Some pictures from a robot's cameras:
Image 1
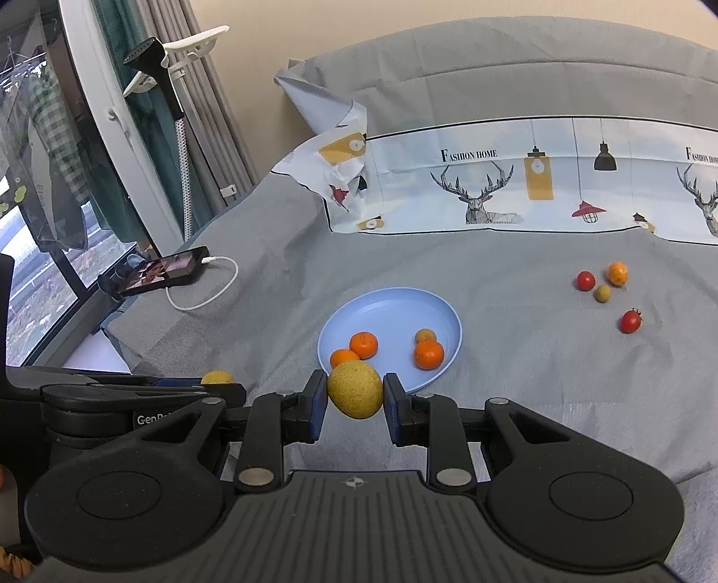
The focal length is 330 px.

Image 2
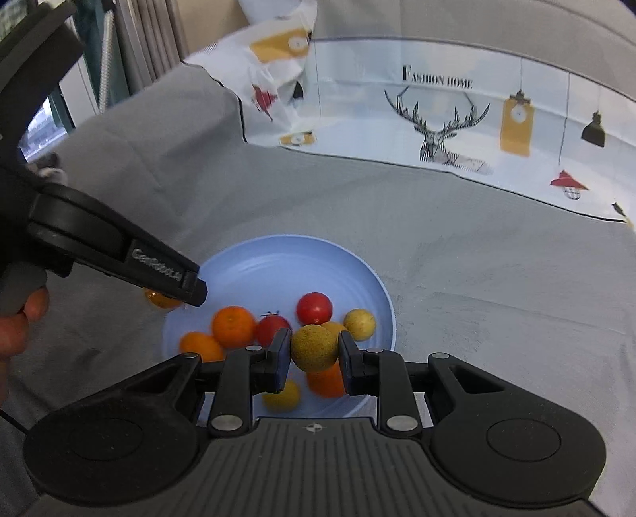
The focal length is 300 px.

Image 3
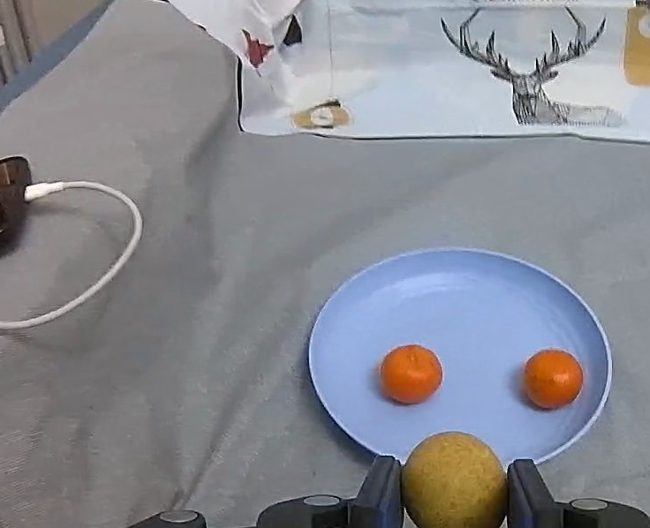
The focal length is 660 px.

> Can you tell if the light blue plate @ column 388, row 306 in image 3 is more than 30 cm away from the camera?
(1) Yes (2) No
1
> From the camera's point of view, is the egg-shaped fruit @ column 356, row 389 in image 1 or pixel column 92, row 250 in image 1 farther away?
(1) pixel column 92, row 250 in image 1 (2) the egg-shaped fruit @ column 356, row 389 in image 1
1
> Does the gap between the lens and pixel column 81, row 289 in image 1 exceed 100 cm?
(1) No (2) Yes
2
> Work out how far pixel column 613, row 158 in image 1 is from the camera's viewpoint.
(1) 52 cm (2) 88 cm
1
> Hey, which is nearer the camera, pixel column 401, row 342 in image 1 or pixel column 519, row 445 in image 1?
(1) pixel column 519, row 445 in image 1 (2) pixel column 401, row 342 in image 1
1
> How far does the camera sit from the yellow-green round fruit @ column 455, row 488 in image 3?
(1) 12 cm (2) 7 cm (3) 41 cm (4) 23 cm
1
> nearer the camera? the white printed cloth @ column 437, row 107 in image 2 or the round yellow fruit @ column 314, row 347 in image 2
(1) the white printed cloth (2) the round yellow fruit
2
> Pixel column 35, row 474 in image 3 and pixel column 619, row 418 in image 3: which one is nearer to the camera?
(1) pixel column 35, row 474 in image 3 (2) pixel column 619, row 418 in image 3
1
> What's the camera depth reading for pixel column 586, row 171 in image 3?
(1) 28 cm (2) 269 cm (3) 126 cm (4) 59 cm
4
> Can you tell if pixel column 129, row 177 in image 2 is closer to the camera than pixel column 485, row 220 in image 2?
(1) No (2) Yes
2
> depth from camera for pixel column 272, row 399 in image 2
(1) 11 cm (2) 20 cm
2
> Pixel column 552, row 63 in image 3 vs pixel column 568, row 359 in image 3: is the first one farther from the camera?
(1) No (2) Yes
2
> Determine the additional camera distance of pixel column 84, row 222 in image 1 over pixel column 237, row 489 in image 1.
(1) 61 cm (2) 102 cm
2
